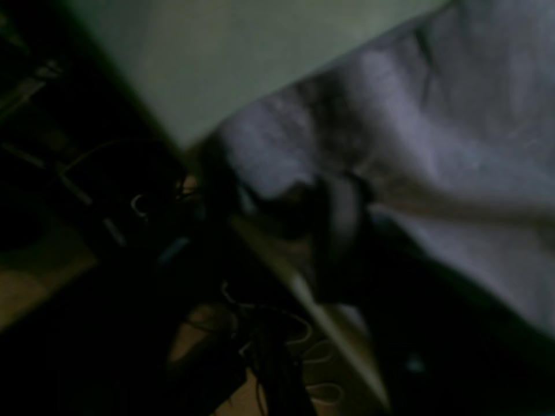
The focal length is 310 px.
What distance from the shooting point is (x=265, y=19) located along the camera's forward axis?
11.7 cm

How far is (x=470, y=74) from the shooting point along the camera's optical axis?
12.5 centimetres

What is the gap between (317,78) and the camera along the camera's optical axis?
0.387 feet

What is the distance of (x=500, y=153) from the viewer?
5.25 inches

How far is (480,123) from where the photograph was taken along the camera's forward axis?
0.13 metres

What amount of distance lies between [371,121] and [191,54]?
7.0cm

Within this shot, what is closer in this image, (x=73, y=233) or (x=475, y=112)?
(x=475, y=112)

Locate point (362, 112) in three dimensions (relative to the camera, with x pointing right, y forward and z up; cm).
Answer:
(3.1, 11.7, 3.5)

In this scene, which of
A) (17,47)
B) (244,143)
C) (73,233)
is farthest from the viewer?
(73,233)

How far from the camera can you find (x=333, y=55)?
122 mm

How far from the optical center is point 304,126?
4.52 inches

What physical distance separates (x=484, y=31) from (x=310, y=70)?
7.5 cm

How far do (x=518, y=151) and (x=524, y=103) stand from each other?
0.064ft

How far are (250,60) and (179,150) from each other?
0.04 m

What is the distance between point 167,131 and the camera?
11.3cm

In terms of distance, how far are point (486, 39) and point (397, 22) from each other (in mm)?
37

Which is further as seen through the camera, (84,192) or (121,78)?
(84,192)

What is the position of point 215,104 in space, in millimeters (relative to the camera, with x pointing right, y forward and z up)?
(-23, 115, 38)

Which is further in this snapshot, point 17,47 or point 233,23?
point 17,47

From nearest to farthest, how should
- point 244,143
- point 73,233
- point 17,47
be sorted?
point 244,143 < point 17,47 < point 73,233

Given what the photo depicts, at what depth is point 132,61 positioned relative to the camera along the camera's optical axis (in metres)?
0.11

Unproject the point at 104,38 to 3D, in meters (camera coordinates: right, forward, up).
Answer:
(-0.060, 0.108, 0.059)

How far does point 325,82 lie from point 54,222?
34.87 inches
